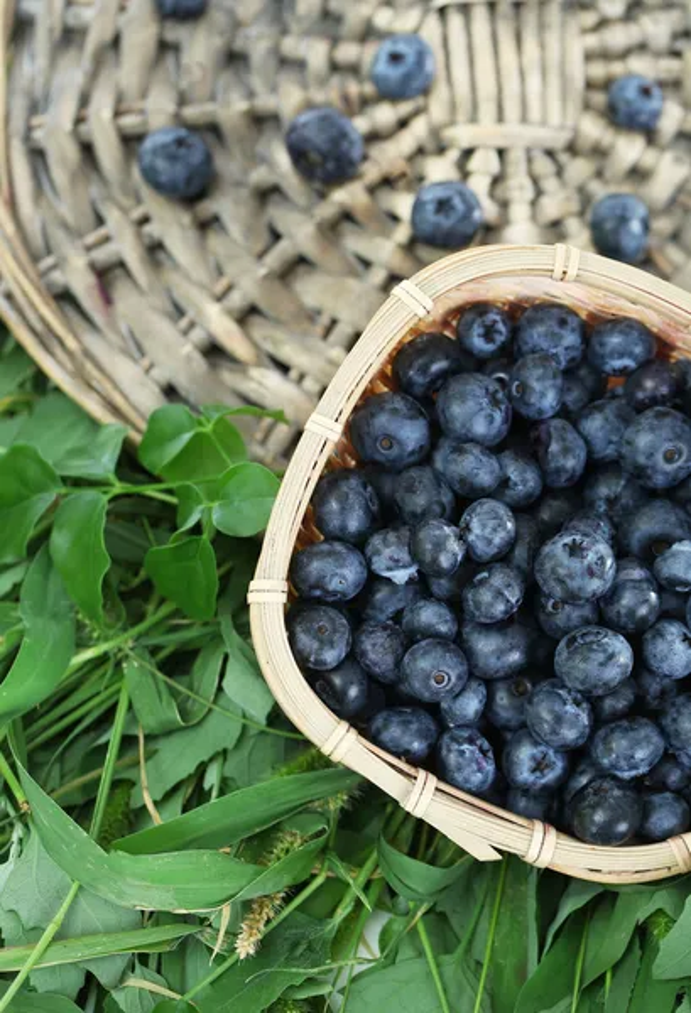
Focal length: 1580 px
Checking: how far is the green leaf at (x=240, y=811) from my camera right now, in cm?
The depth is 31.3 centimeters.
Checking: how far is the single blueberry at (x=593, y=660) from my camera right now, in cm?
The depth is 29.3 centimeters.
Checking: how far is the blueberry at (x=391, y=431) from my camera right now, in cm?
The depth is 31.3 centimeters.
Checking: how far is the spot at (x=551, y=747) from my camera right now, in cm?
The depth is 30.1 centimeters.
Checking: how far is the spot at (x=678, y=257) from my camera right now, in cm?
The depth is 37.5 centimeters.
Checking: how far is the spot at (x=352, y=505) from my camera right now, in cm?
The depth is 31.2 centimeters.
